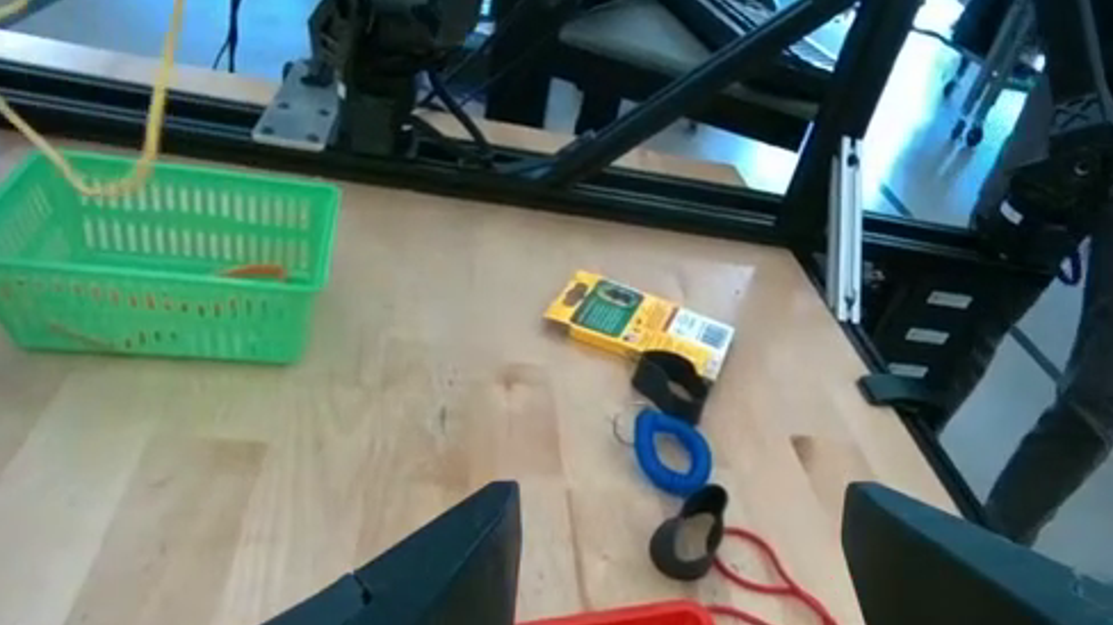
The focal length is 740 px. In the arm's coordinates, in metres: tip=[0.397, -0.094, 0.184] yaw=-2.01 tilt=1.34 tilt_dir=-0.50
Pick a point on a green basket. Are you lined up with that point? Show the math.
Green basket: at (96, 270)
Spot straight below the gripper: below the picture
Offset right in the picture ≈ -0.217 m
Offset up in the picture ≈ 0.211 m
Picture right, in the arm's axes = (cos(yaw), sin(yaw)) = (cos(-2.01), sin(-2.01)) = (-0.425, -0.905)
Picture up, in the arm's axes = (-sin(yaw), cos(yaw)) = (0.905, -0.425)
Move = offset right · picture right + offset up · picture up = -0.217 · (-0.425, -0.905) + 0.211 · (0.905, -0.425) = (0.283, 0.107) m
New position = tip + move = (0.397, -0.094) + (0.283, 0.107) = (0.680, 0.013) m
Distance to move = √(0.283² + 0.107²) = 0.303 m
Lined up (within 0.02 m)? 0.303 ≥ 0.02, so no
